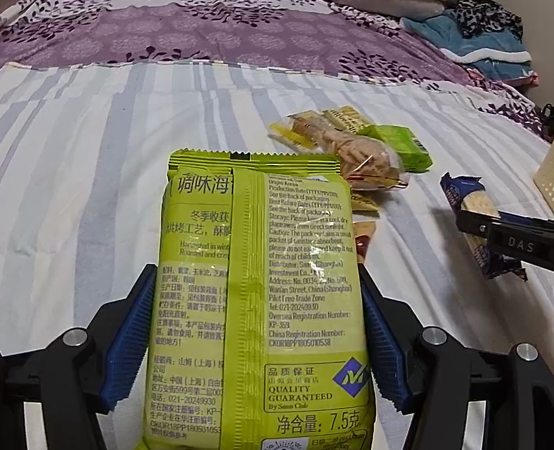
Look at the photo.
Let me know the depth of the surface at (331, 137). In cm, please. No need to be exact. Number only.
32

At what distance from the camera does the surface at (256, 34) appear? In cm, please. No need to be exact. Number only.
78

Looking at this photo, is the surface at (187, 177) farther from the camera than the surface at (486, 211)? Return a boolean.
False

How far does the surface at (363, 444) lie from the point of view of this shot? In cm, please. No need to be exact. Number only.
8

